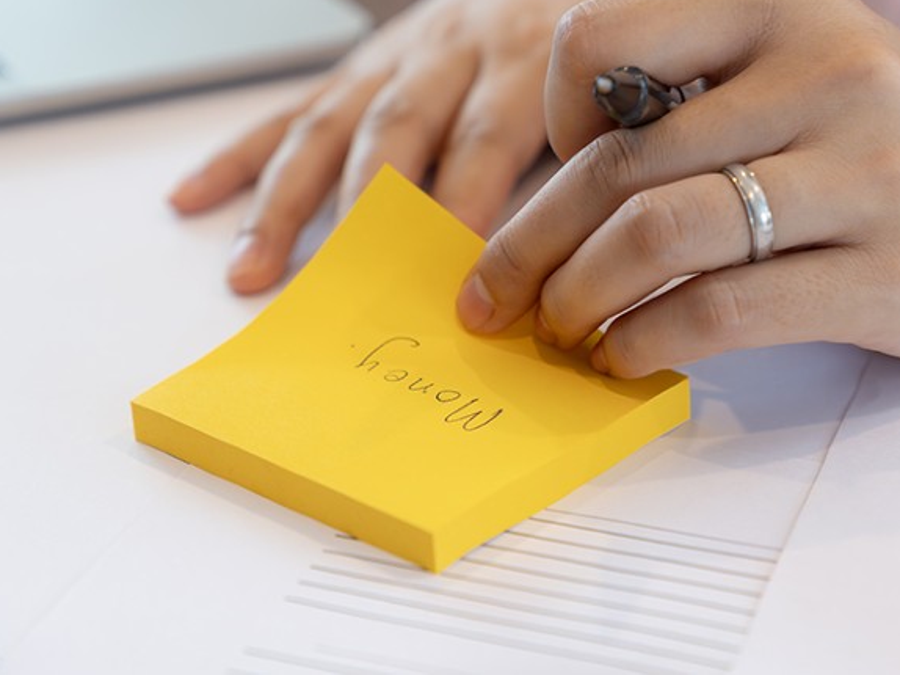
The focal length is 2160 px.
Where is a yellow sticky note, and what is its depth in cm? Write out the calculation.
Pixel: (400, 394)
Edge pixels: (141, 394), (678, 423)
Size in pixels = sqrt((678 - 141)**2 + (423 - 394)**2) = 538 px
True size ~ 10.1 cm
Distance = focal length * true size / size in pixels = 2160 * 10.1 / 538 = 40.6 cm
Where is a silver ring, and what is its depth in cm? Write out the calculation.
Pixel: (753, 209)
Edge pixels: (739, 162), (767, 256)
Size in pixels = sqrt((767 - 739)**2 + (256 - 162)**2) = 98 px
True size ~ 1.8 cm
Distance = focal length * true size / size in pixels = 2160 * 1.8 / 98 = 39.7 cm
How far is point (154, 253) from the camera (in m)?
0.49
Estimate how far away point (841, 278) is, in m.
0.41
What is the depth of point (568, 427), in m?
0.40
